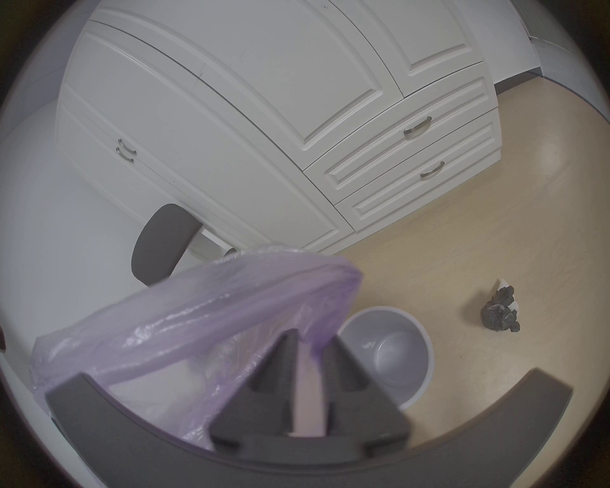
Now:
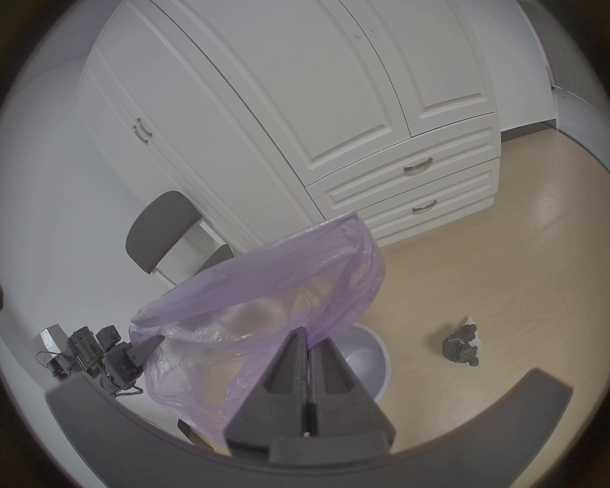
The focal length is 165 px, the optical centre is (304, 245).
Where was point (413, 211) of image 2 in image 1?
[421, 177]
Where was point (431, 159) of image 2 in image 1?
[429, 118]
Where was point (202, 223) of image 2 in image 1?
[204, 231]
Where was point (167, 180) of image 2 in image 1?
[160, 194]
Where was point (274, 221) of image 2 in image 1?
[277, 215]
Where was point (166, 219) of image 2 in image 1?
[167, 234]
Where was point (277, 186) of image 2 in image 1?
[273, 176]
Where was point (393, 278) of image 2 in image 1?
[414, 252]
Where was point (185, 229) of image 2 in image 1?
[188, 241]
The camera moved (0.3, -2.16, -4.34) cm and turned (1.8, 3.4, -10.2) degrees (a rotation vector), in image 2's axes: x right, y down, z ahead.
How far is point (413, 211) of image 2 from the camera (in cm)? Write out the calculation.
Same point in image 1: (421, 177)
Lens distortion: too large to triangulate
Depth ~ 59.1 cm
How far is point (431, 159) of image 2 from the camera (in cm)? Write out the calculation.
Same point in image 1: (429, 118)
Lens distortion: too large to triangulate
Depth ~ 42.9 cm
